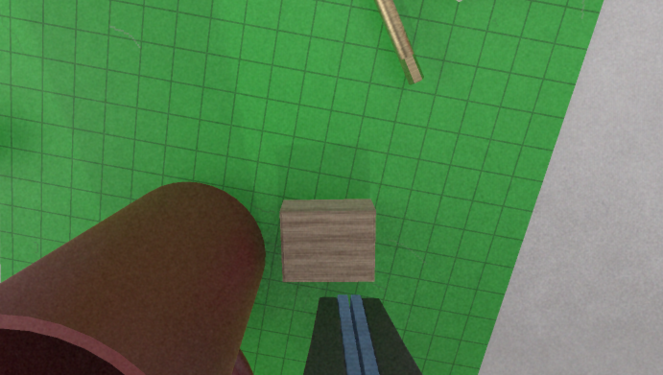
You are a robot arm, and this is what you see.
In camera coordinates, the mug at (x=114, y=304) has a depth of 8.4 centimetres.
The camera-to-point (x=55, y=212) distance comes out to 18.0 centimetres.
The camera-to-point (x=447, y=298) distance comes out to 19.4 centimetres.
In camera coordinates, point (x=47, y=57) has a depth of 16.5 centimetres.
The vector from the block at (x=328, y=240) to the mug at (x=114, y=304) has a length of 9.3 centimetres.
